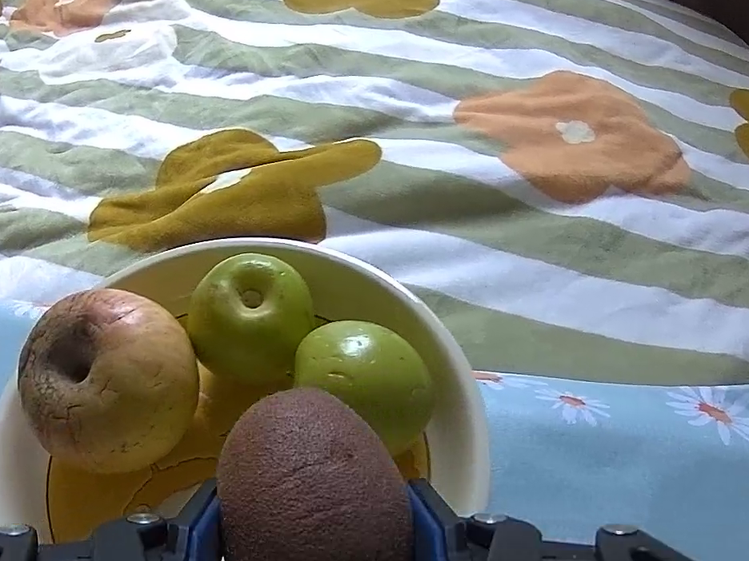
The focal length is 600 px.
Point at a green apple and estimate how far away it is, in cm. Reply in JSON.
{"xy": [365, 375], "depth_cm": 20.5}
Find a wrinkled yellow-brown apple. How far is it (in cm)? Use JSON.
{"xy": [109, 379], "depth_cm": 19.7}
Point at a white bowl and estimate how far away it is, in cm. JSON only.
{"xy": [465, 411], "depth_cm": 21.4}
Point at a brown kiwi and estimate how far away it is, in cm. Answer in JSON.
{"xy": [317, 511], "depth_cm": 11.2}
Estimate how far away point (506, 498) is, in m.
0.229
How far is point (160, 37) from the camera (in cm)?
79.6
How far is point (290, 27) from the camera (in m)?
0.788
